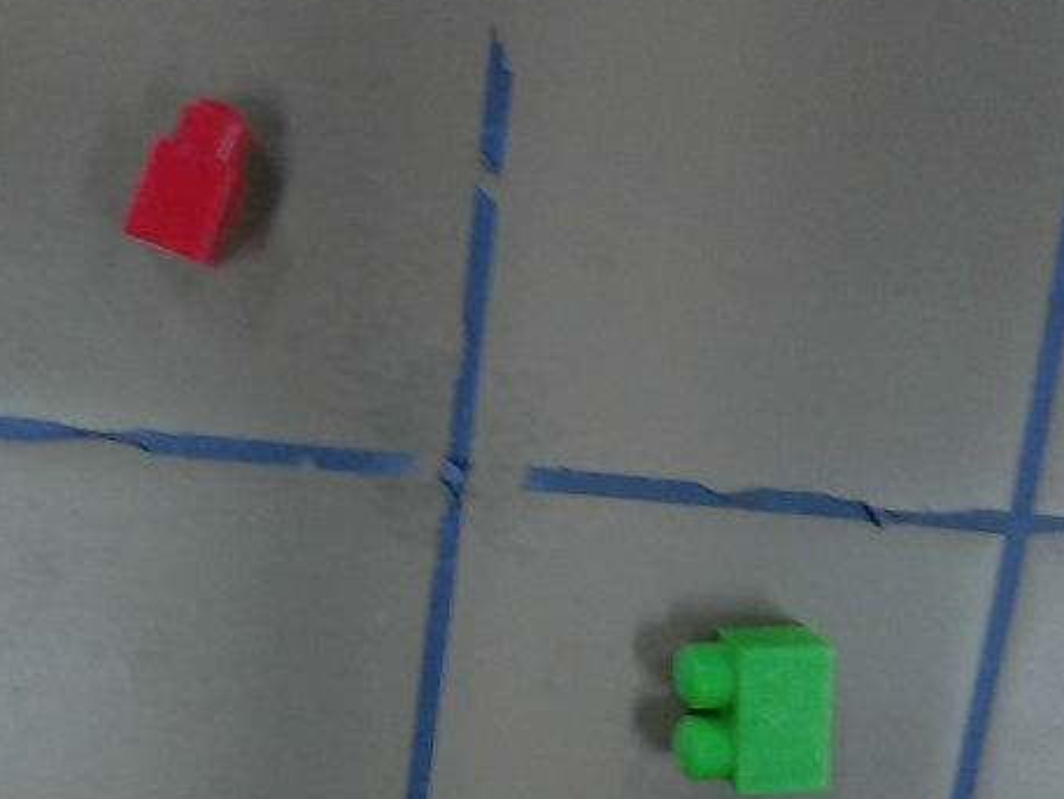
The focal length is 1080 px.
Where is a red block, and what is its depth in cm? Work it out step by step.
Position in the image: (187, 203)
Edges: (169, 250), (225, 105)
Span in the image = √((225 - 169)² + (250 - 105)²) = 155 px
Physical span ≈ 5.7 cm
Distance from the camera = focal length × physical span / span in the image = 1080 × 5.7 / 155 = 39.7 cm
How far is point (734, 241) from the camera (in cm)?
43.2
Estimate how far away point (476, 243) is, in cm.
43.0
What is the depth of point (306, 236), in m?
0.428
